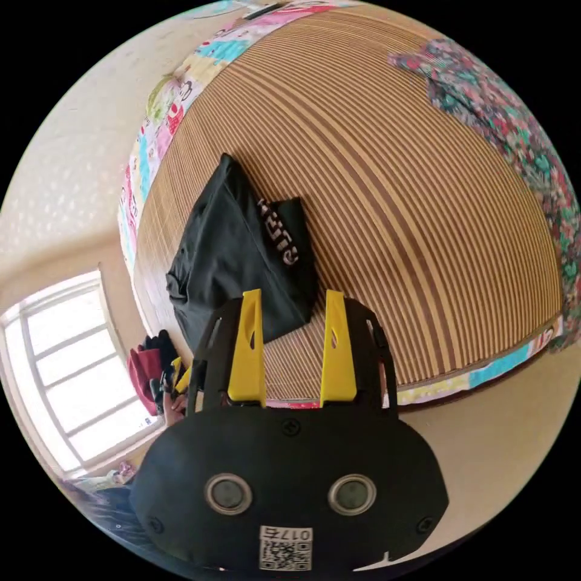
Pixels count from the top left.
The surface at column 308, row 246 vs the surface at column 364, row 436: how much deeper into the scene is the first?
6.1 in
The surface at column 258, row 207 vs the surface at column 337, row 431: how much deeper into the scene is the first?
5.9 in
The surface at column 164, row 361 vs the surface at column 281, row 430: how much deeper into the scene is the first?
22.2 in
Where along the depth axis is the surface at column 207, row 421, counting from the camera?
1.7 in
How far is it from the surface at column 364, row 436 over to the surface at column 308, row 246?
7.3 in
